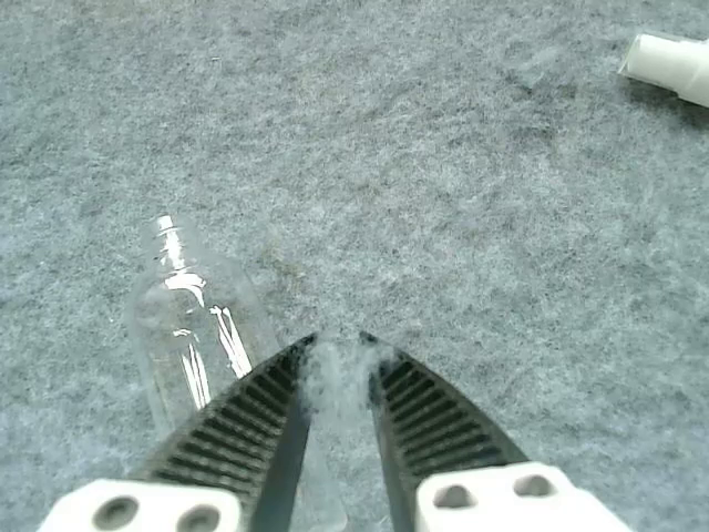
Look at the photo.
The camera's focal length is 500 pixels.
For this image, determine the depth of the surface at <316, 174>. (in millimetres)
200 millimetres
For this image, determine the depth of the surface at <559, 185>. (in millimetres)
189 millimetres
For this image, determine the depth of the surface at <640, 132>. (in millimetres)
193 millimetres
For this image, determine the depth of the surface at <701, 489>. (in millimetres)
155 millimetres
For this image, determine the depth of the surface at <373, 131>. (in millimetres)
203 millimetres
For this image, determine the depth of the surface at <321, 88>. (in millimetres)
212 millimetres
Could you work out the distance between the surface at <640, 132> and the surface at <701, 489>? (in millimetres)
127 millimetres
